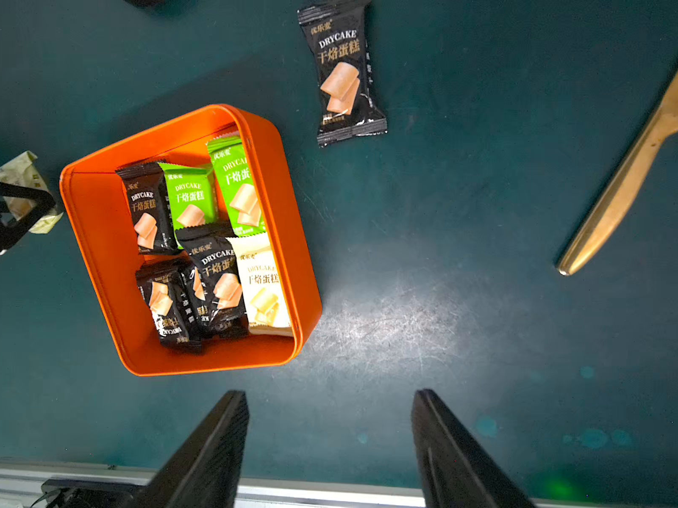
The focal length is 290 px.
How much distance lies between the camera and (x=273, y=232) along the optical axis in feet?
0.669

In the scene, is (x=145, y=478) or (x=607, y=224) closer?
(x=607, y=224)

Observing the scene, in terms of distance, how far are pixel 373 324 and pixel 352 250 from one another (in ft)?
0.215

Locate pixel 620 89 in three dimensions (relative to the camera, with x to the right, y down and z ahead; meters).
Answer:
(0.177, -0.097, 0.193)

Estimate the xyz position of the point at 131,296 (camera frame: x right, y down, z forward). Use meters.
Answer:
(-0.212, 0.041, 0.275)

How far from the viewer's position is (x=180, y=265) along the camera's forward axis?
268 millimetres

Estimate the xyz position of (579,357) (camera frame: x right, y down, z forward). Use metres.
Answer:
(0.183, 0.074, 0.233)

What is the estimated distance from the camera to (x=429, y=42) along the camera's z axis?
206mm

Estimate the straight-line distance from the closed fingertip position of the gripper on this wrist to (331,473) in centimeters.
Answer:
26.9

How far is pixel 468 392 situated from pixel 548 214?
0.149 metres

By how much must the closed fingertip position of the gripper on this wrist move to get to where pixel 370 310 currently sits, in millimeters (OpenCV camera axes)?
(29, -3, 163)

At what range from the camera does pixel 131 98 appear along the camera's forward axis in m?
0.261

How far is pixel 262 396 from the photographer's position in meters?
0.303

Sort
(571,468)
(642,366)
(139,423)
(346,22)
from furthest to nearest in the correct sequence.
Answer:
(139,423) → (571,468) → (642,366) → (346,22)

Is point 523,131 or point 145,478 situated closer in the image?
point 523,131

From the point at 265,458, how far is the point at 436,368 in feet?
0.715

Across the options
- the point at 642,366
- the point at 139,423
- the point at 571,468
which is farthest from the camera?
the point at 139,423

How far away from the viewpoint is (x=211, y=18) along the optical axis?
0.232 metres

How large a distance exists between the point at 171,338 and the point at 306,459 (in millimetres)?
187

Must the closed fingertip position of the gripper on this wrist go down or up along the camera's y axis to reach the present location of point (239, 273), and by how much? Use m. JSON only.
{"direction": "up", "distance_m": 0.034}

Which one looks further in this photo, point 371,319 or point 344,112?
point 371,319

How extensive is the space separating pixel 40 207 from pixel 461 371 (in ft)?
1.387

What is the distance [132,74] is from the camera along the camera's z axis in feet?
0.841

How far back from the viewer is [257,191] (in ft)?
0.635

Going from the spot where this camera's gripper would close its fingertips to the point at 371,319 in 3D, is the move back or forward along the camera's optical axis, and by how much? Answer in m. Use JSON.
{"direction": "forward", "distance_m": 0.164}

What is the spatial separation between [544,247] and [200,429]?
0.794ft

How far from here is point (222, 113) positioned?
0.200 meters
